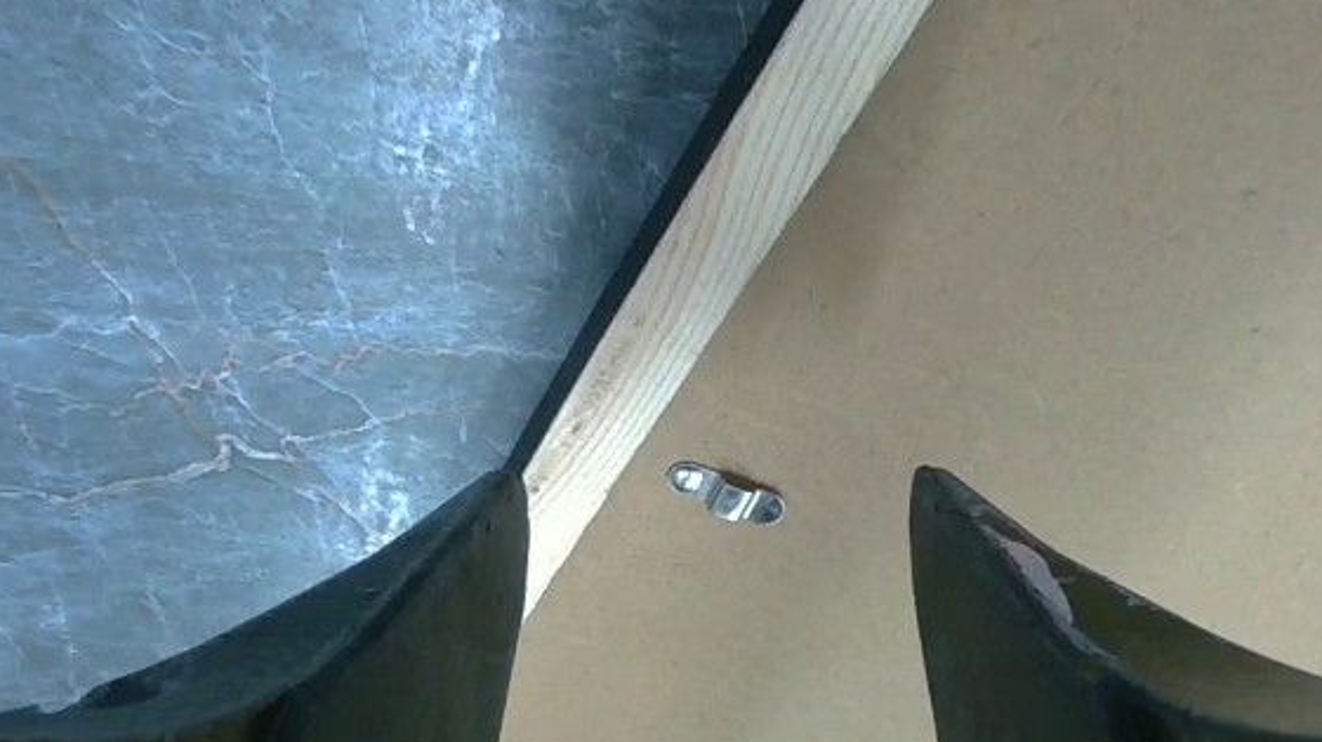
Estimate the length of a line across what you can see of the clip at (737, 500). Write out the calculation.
Real span ≈ 2.4 cm
Edges: (668, 477), (780, 515)
Span in the image = √((780 − 668)² + (515 − 477)²) = 118 px
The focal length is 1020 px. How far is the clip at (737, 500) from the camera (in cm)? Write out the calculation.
Distance from the camera = focal length × real span / span in the image = 1020 × 2.4 / 118 = 20.7 cm
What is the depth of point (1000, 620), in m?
0.099
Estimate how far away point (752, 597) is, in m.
0.221
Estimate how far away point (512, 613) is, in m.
0.133
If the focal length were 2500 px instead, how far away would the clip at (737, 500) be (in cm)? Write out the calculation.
Distance from the camera = focal length × real span / span in the image = 2500 × 2.4 / 118 = 50.8 cm
